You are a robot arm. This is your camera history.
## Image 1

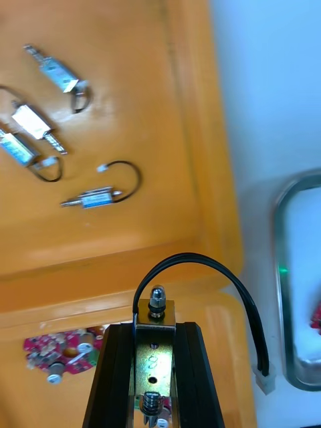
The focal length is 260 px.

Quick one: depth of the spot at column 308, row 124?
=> 24.0 centimetres
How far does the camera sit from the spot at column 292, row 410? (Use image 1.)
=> 34.9 centimetres
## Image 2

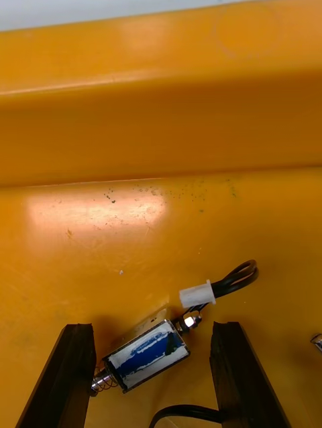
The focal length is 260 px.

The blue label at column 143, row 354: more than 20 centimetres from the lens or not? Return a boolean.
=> false
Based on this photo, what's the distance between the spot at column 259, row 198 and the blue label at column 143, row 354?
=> 7.8 centimetres
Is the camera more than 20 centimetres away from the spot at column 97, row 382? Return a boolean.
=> false
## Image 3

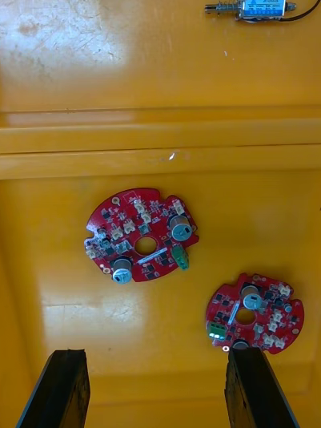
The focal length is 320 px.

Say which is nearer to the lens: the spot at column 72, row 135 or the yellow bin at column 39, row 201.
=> the spot at column 72, row 135
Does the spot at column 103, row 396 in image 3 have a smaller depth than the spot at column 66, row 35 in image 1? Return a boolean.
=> false
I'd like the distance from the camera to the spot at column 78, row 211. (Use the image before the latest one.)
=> 11.9 centimetres
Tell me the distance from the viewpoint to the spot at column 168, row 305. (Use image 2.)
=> 11.1 centimetres
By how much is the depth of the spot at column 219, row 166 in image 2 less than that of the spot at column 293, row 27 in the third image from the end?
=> 11.0 centimetres
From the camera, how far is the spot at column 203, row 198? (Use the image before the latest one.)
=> 11.5 centimetres
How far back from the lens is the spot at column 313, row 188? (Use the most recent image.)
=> 26.4 centimetres
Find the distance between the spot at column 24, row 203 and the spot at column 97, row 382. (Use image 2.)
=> 8.3 centimetres
